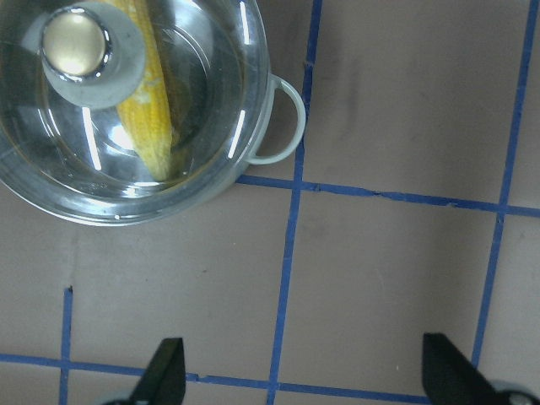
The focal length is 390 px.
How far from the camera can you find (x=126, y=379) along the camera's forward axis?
1.511 feet

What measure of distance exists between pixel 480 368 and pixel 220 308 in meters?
0.317

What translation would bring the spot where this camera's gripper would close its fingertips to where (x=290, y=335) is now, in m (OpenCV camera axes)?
(0.010, 0.097, 0.298)

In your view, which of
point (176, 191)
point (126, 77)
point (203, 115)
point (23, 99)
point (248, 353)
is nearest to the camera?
point (126, 77)

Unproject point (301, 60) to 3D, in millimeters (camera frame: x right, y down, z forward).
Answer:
(32, -154, 426)

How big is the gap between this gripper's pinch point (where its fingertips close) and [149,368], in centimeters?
6.3

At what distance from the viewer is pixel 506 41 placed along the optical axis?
1.400 ft

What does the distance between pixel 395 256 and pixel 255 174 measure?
0.610ft

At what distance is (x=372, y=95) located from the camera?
0.431 meters

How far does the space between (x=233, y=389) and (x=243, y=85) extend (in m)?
0.350

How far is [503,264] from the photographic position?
45.3cm

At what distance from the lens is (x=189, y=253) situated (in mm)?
447

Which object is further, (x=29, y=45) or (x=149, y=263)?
(x=149, y=263)

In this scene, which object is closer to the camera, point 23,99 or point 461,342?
point 23,99

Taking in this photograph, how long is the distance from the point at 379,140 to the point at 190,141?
206 mm

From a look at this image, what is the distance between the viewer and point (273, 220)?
17.48 inches

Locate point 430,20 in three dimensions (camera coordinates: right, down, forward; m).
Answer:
(0.172, -0.197, 0.424)

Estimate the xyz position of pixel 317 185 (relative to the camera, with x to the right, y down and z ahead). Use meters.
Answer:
(0.052, -0.020, 0.441)

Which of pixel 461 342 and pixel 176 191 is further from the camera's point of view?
pixel 461 342

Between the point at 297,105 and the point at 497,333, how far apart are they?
0.369m

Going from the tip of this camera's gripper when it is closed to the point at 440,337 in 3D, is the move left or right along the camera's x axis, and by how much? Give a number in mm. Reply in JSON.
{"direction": "right", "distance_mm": 48}

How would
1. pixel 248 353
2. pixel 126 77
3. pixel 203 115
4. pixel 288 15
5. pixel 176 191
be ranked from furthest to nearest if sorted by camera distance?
pixel 248 353 → pixel 288 15 → pixel 203 115 → pixel 176 191 → pixel 126 77

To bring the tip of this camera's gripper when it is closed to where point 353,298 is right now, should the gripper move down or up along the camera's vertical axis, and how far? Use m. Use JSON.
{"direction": "down", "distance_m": 0.053}

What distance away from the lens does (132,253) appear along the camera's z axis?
44.6cm

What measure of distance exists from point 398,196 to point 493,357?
22.7cm

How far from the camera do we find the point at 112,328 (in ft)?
1.490

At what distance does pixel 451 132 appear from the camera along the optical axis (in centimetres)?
43.6
